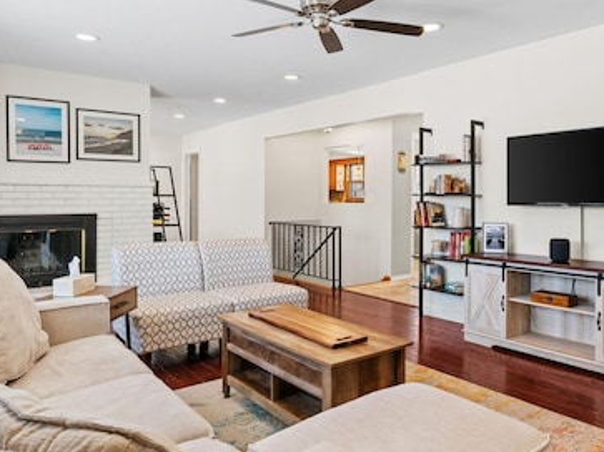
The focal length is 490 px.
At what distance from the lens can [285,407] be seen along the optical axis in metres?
2.64

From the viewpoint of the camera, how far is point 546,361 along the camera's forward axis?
3551 mm

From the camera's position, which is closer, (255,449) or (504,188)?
(255,449)

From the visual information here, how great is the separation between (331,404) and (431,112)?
3464 mm

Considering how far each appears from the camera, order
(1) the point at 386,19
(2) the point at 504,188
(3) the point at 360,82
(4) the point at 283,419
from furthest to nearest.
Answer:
(3) the point at 360,82 > (2) the point at 504,188 > (1) the point at 386,19 > (4) the point at 283,419

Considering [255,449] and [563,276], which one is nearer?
[255,449]

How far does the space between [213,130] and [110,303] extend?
642cm

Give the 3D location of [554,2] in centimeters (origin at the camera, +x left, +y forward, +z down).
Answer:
(-170, 306, -150)

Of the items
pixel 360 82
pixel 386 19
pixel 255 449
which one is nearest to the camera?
pixel 255 449

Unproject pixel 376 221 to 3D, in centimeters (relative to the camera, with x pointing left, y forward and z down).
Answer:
(-115, 733, -8)

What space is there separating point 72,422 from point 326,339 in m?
1.73

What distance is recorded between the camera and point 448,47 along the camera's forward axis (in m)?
4.10

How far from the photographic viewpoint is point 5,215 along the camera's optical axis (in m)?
5.26

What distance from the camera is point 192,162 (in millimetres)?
10726

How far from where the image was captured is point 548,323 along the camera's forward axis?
12.7 ft

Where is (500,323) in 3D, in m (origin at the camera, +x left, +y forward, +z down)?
(-1.59, 3.84, 0.77)

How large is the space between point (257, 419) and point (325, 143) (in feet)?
19.5

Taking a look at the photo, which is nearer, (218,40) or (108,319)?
(108,319)

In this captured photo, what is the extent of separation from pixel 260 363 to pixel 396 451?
1.42m

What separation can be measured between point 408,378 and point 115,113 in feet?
14.3

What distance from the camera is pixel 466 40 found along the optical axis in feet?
12.8

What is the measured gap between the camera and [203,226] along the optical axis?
962 cm

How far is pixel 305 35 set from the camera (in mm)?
3862
